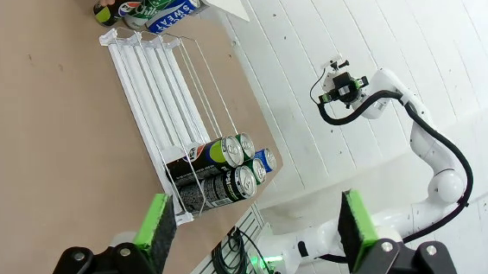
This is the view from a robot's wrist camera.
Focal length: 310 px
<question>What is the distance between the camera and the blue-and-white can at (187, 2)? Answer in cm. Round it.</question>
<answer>About 67 cm.</answer>
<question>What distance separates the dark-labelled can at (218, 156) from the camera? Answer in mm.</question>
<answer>About 494 mm.</answer>
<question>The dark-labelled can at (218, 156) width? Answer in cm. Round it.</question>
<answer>About 5 cm.</answer>
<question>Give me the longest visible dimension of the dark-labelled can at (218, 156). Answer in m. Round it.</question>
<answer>About 0.13 m.</answer>
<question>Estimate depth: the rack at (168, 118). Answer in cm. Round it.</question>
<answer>About 64 cm.</answer>
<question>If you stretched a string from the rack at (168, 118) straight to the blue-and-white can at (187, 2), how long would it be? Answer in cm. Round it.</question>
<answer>About 26 cm.</answer>
